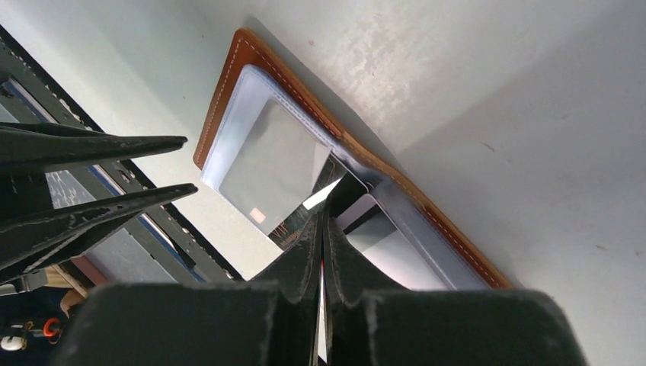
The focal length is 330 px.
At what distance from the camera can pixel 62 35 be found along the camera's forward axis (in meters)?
0.21

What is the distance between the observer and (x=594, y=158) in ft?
0.30

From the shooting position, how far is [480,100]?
99 mm

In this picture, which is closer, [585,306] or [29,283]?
[585,306]

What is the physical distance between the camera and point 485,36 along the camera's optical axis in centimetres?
8.9

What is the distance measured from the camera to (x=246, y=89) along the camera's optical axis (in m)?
0.13

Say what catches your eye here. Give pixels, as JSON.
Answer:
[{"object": "dark card", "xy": [301, 225]}]

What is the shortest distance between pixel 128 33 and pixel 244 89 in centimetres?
8.8

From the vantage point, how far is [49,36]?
216mm

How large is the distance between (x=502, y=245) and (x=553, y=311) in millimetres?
102

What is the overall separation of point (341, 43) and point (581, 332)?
143 mm

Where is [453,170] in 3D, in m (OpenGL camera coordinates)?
(0.045, 0.005, -0.117)

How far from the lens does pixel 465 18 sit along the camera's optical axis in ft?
0.29

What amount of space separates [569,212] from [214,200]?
0.20 m

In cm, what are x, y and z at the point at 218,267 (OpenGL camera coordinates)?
(-9.4, -7.3, -28.5)

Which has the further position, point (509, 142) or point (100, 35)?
point (100, 35)

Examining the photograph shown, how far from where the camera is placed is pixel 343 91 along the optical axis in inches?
4.79

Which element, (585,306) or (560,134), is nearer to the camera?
(560,134)
